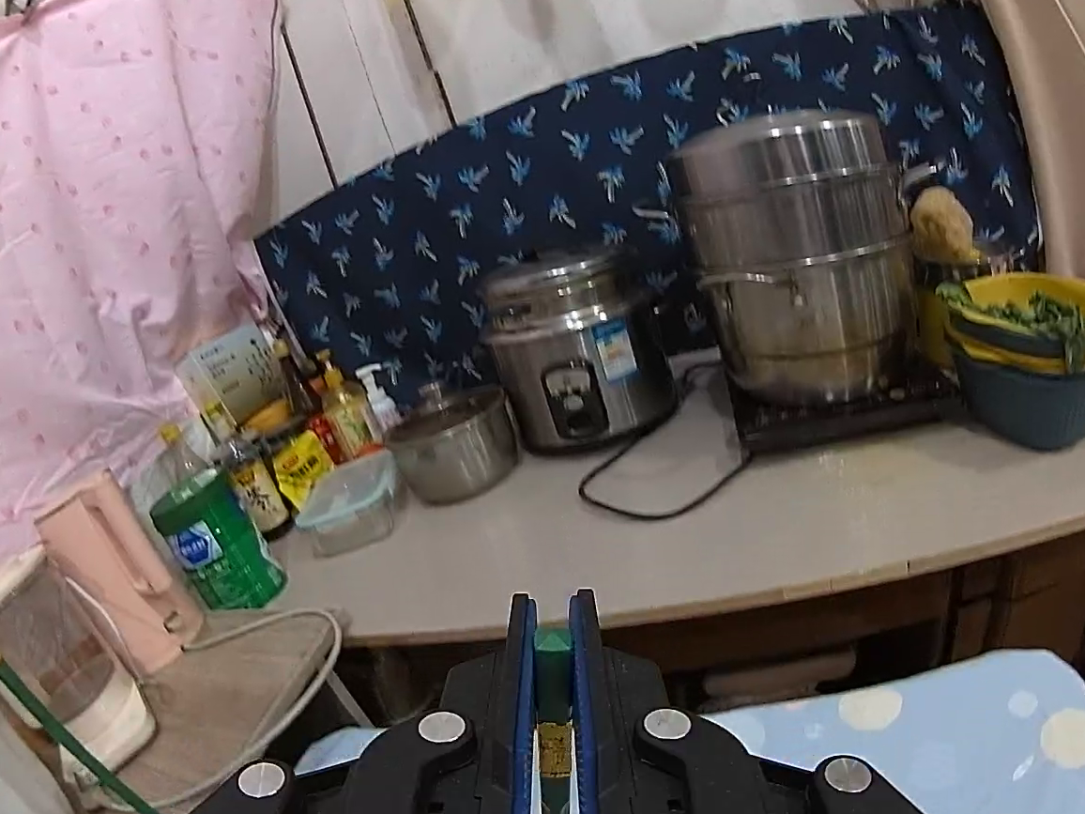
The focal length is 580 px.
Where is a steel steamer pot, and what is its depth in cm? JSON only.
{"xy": [793, 262], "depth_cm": 52.5}
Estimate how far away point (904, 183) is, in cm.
49.4
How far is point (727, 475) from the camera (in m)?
0.628
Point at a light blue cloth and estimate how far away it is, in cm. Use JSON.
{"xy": [924, 777], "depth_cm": 27.9}
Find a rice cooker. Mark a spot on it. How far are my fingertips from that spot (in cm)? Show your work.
Where the fingertips would meet: at (558, 629), depth ≈ 12.9 cm
Rice cooker: at (578, 345), depth ≈ 72.2 cm
Forward = object depth − fingertip depth = 72.2 − 12.9 = 59.3 cm
Right of the fingertips ≈ 3.0 cm
Down from the fingertips ≈ -19.2 cm
Straight-line distance = √(forward² + right² + down²) = √(59.3² + 3.0² + (-19.2)²) = 62.4 cm
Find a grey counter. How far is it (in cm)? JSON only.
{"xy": [739, 534], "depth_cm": 54.1}
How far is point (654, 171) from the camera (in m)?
0.837
